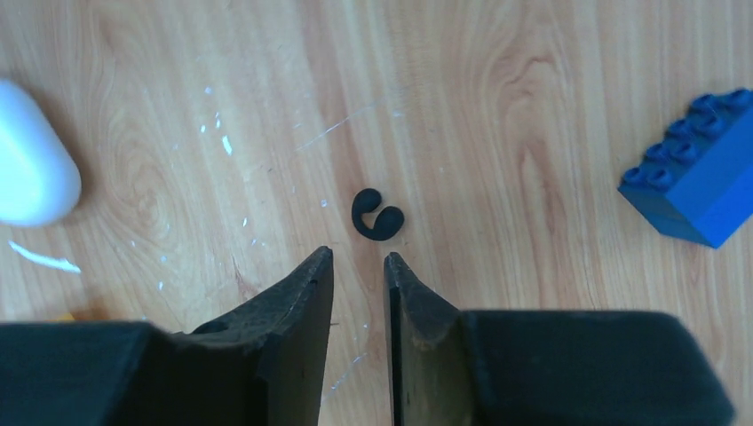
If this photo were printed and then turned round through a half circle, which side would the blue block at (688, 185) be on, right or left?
left
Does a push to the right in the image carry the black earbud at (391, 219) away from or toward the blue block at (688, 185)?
toward
